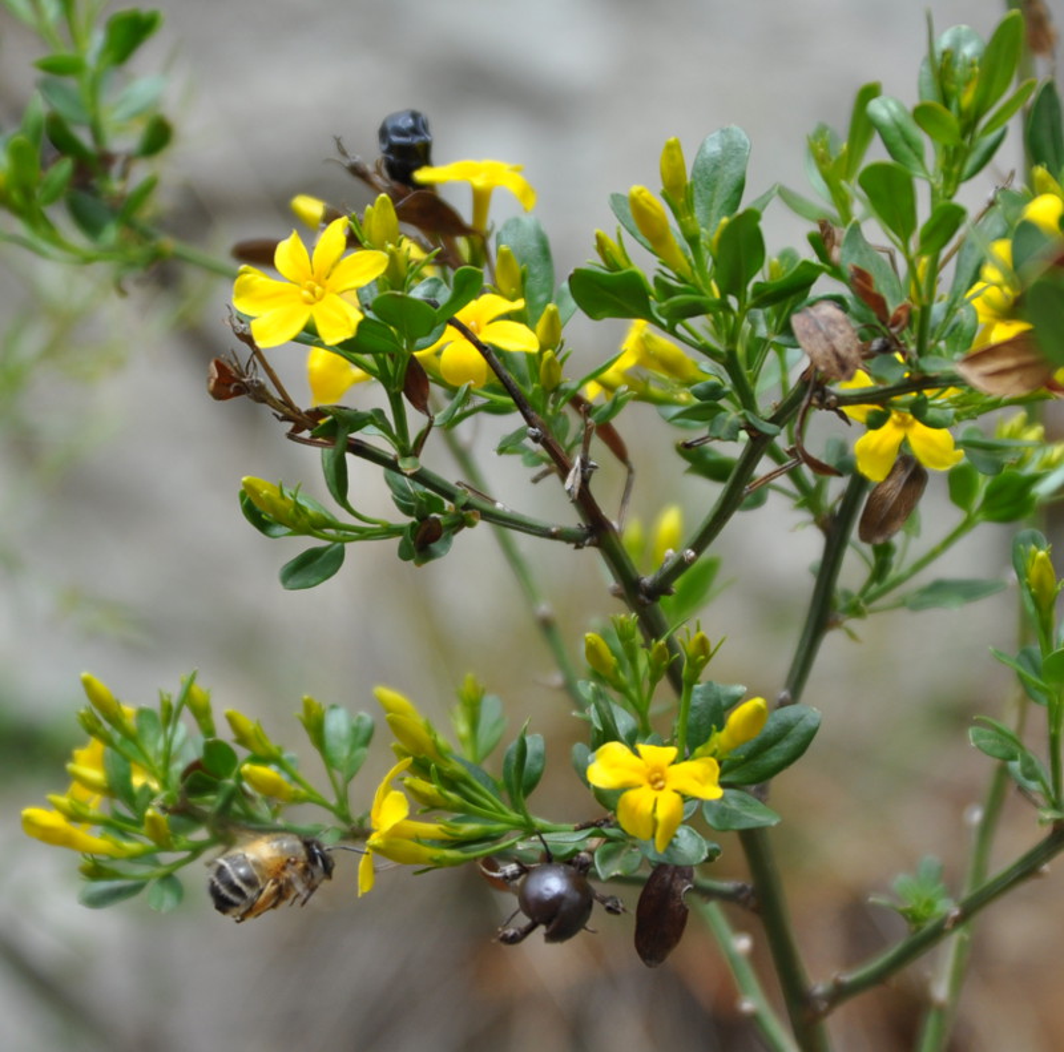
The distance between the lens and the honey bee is 19 centimeters.
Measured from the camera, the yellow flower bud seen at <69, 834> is 19 centimeters away.
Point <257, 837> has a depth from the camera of 20 centimeters.
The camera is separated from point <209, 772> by 19 centimeters.
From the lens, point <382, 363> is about 16 centimeters away.
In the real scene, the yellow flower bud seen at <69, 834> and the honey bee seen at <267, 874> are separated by 2 centimeters, point to point.
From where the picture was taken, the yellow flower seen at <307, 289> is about 16 centimeters away.
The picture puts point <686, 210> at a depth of 17 centimeters.
